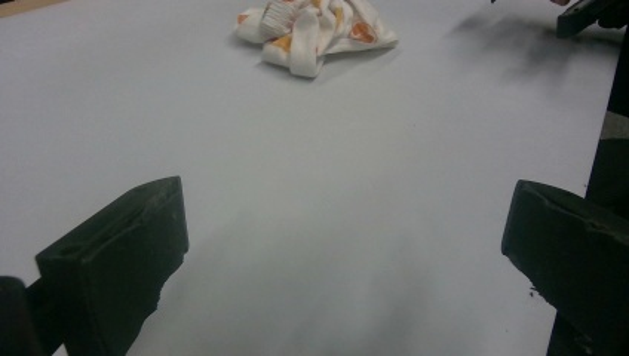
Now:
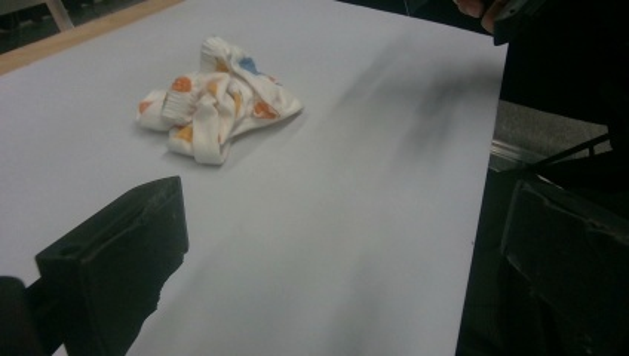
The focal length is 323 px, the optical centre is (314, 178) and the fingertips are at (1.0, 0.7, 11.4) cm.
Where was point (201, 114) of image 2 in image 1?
[302, 23]
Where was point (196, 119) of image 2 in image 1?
[296, 27]
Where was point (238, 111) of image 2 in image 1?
[337, 27]
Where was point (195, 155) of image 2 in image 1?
[290, 64]
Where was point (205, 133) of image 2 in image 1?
[304, 42]
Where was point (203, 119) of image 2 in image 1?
[304, 28]
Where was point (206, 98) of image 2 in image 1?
[310, 7]
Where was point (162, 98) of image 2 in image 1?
[261, 9]
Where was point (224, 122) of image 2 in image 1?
[323, 34]
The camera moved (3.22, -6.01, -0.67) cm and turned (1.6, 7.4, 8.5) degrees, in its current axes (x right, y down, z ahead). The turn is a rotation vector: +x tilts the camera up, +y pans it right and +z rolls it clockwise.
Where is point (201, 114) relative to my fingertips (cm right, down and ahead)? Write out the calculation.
In image 1: (302, 23)
Lens distortion: small
With the camera's turn undone = (302, 23) rotated by (-1.6, -7.4, -8.5) degrees = (238, 38)
Disparity in y = 38 - 114 = -76 px
Pixels from centre = 38 - 178 = -140 px
Depth = (focal length * move down - pixels from centre * move ahead) / disparity = (323 * (-6.01) - (-140) * (-0.67)) / (-76) = (-1941.23 - 93.8) / (-76) = -2035.03 / (-76) = 26.8 cm
Right of the camera = (x - centre x) * depth / focal length = (201 - 314) * 26.8 / 323 = -9.4 cm
Down from the camera = (y - centre y) * depth / focal length = (114 - 178) * 26.8 / 323 = -5.3 cm
From the fingertips = (right, down, depth) - fingertips = (-9.4, -5.3, 26.8) - (1.0, 0.7, 11.4) = (-10.4, -6.0, 15.4) cm
Between the fingers? no
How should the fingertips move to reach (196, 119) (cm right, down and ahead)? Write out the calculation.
In image 1: (296, 27)
Lens distortion: small
With the camera's turn undone = (296, 27) rotated by (-1.6, -7.4, -8.5) degrees = (232, 42)
Disparity in y = 42 - 119 = -77 px
Pixels from centre = 42 - 178 = -136 px
Depth = (focal length * move down - pixels from centre * move ahead) / disparity = (323 * (-6.01) - (-136) * (-0.67)) / (-77) = (-1941.23 - 91.12) / (-77) = -2032.35 / (-77) = 26.4 cm
Right of the camera = (x - centre x) * depth / focal length = (196 - 314) * 26.4 / 323 = -9.6 cm
Down from the camera = (y - centre y) * depth / focal length = (119 - 178) * 26.4 / 323 = -4.8 cm
From the fingertips = (right, down, depth) - fingertips = (-9.6, -4.8, 26.4) - (1.0, 0.7, 11.4) = (-10.6, -5.5, 15.0) cm
Between the fingers? no
